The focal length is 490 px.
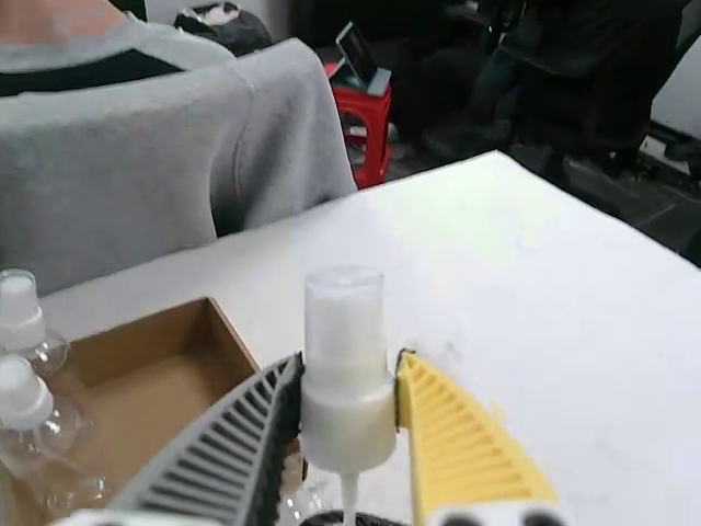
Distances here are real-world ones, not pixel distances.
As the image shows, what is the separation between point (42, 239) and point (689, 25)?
5.634 ft

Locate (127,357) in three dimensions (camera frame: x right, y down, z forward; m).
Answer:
(-0.200, 0.083, 0.441)

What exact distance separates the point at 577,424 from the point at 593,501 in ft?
0.226

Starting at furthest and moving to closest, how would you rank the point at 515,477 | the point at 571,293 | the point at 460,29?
the point at 460,29
the point at 571,293
the point at 515,477

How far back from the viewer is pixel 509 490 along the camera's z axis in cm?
8.1

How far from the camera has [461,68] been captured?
1.842 m

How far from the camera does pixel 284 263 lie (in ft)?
1.879

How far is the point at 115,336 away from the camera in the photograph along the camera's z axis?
1.392 ft

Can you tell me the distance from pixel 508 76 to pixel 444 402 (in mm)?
1813

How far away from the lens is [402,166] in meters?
2.042

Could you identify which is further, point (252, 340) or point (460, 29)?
point (460, 29)

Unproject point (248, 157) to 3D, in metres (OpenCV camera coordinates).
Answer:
(-0.118, -0.122, 0.562)

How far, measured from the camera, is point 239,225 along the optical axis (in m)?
0.616

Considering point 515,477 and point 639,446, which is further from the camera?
point 639,446

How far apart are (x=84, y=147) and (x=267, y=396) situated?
1.420 feet

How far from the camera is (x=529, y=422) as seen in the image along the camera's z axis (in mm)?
441

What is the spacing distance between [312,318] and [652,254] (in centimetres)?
65.9

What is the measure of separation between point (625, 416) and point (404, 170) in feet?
5.396

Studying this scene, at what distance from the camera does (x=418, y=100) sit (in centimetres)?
200.6

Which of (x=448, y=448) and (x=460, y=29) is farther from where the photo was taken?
(x=460, y=29)

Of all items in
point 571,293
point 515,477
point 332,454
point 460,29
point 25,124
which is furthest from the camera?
point 460,29

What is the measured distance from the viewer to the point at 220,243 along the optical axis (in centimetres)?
59.5

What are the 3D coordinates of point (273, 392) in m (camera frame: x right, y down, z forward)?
(-0.018, 0.028, 0.110)
